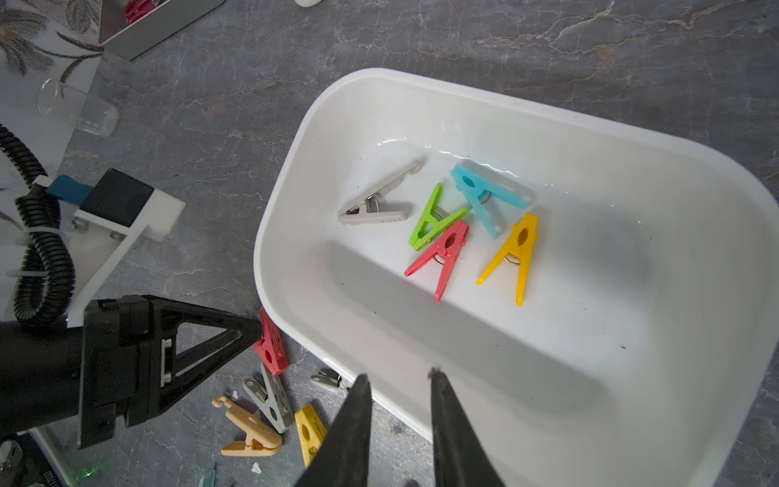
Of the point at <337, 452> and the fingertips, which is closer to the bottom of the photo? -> The point at <337, 452> is closer to the bottom edge than the fingertips.
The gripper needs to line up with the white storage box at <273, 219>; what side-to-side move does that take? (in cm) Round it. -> 8 centimeters left.
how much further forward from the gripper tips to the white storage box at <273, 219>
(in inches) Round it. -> About 4 inches along the axis.
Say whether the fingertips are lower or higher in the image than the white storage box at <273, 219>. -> The fingertips are lower in the image.
